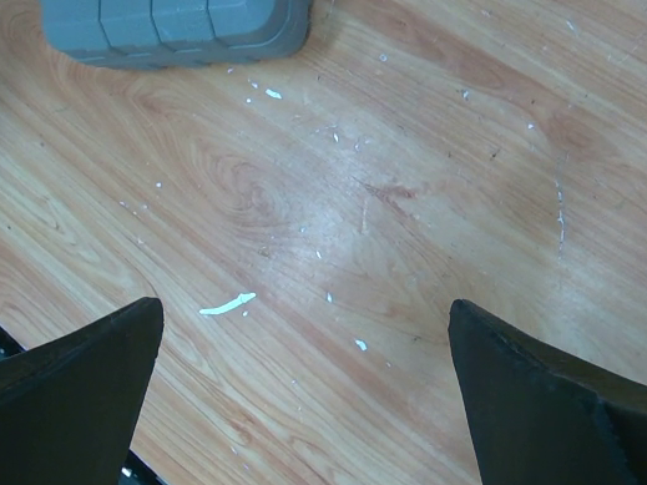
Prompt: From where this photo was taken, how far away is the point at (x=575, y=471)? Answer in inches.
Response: Depth: 3.0 in.

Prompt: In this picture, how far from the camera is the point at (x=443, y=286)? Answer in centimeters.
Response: Close to 21.3 cm.

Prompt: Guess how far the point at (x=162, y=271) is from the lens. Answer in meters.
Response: Roughly 0.259 m.

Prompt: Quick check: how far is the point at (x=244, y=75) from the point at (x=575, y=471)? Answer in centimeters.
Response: Close to 21.3 cm.

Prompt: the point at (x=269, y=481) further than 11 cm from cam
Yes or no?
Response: Yes.

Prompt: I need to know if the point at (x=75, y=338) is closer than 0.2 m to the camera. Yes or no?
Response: Yes.

